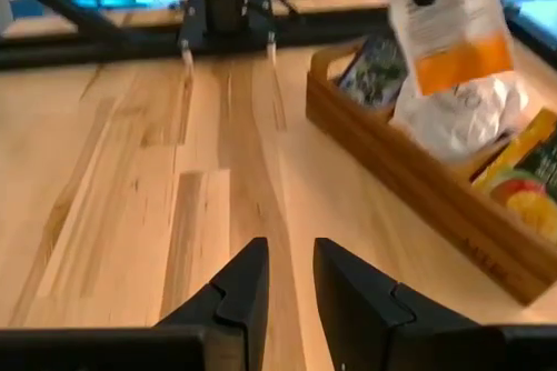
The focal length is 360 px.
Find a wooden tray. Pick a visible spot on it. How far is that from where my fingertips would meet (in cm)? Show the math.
Where the fingertips would meet: at (297, 252), depth ≈ 10.9 cm
Wooden tray: at (518, 259), depth ≈ 20.9 cm
Forward = object depth - fingertip depth = 20.9 - 10.9 = 10.0 cm
Right of the fingertips ≈ 13.9 cm
Down from the fingertips ≈ 2.2 cm
Distance = sqrt(forward^2 + right^2 + down^2) = sqrt(10.0^2 + 13.9^2 + 2.2^2) = 17.3 cm
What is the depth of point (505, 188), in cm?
23.8
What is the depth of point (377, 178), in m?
0.298
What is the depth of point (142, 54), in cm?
46.4
